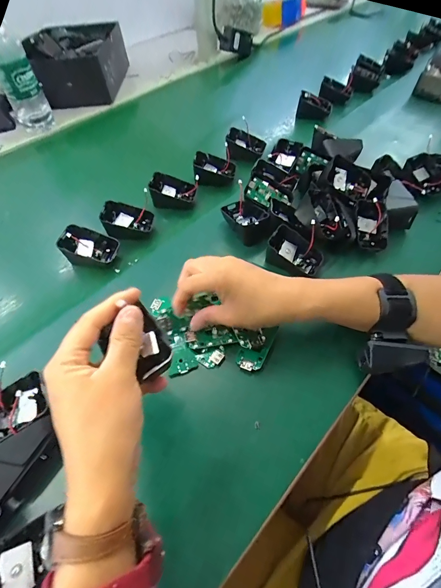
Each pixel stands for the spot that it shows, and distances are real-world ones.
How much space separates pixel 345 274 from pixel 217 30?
720mm

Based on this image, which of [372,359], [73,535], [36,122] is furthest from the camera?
[36,122]

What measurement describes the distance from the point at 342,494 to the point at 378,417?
12.5cm

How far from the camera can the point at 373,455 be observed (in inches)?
16.66

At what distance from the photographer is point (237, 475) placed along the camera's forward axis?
35.7 cm

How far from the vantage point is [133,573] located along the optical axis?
17.7 cm

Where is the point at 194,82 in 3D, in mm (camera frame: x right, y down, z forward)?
(-73, -591, 880)

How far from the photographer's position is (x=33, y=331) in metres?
0.385

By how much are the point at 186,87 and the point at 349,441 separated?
0.954 metres

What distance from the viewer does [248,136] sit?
55.4 centimetres

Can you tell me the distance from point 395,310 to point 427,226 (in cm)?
21.8

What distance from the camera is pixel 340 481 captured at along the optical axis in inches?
16.27

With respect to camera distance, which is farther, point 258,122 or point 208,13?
point 258,122

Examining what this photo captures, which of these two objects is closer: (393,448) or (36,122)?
(393,448)

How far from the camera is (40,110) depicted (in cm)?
62.8

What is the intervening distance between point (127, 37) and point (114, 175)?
60.6 cm

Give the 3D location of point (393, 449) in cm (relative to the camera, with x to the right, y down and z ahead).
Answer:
(23.3, 21.0, 42.3)

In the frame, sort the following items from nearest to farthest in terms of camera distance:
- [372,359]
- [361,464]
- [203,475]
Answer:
1. [372,359]
2. [203,475]
3. [361,464]

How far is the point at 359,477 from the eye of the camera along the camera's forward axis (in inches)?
16.19

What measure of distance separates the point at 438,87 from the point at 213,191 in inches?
23.19

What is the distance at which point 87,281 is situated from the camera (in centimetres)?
41.6

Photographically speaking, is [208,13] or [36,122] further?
[208,13]

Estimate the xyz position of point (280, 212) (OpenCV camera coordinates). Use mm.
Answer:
(82, -110, 428)
